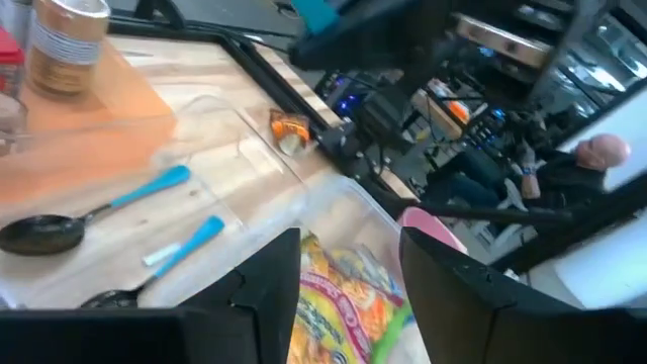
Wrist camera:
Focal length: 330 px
Suppose the image were accidentally flipped top-to-bottom. On which side of centre would the teal handle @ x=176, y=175 then be, left or right? Answer: left
With sorted(objs, key=lambda o: o.x), would the teal handle appear after or before a detection at the image's centre column? Answer: before
